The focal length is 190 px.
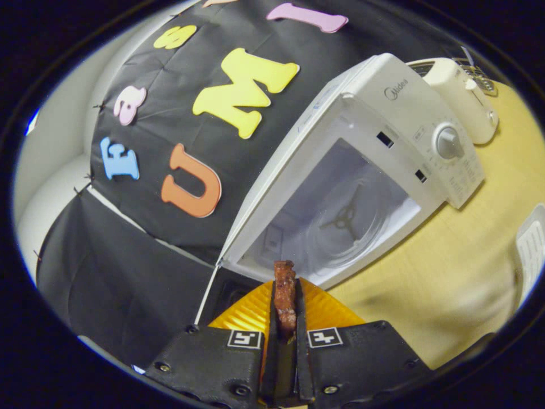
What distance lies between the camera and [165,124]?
2.023 ft

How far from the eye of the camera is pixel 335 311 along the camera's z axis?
0.08 m

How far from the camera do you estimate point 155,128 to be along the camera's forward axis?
24.83 inches

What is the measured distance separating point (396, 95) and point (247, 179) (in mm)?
611

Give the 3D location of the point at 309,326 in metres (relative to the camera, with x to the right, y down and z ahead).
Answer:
(0.018, 0.069, 0.071)

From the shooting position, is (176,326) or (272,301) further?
(176,326)

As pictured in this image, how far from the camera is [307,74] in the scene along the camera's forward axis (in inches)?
17.53

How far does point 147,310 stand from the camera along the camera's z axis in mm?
651

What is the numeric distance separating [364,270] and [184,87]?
0.90 metres

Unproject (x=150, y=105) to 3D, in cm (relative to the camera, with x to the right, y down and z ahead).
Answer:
(-56.7, -52.1, 56.7)

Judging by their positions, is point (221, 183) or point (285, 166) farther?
point (221, 183)

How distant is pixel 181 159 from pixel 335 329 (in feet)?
2.57

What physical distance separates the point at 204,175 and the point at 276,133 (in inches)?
13.19

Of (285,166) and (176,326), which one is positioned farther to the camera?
(176,326)

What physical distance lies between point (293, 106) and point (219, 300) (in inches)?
24.57

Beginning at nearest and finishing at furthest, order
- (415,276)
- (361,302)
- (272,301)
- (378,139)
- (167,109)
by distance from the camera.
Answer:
(272,301) < (378,139) < (415,276) < (361,302) < (167,109)

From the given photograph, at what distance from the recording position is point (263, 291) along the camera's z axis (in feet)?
0.38

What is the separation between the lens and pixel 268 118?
0.56 meters

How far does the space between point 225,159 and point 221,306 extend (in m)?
0.58

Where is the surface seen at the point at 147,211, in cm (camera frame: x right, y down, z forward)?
(-57.7, 3.0, 69.7)

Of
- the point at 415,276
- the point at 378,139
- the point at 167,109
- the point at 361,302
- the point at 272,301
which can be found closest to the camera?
the point at 272,301

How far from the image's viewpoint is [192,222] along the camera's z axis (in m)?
0.75

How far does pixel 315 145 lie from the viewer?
0.17m
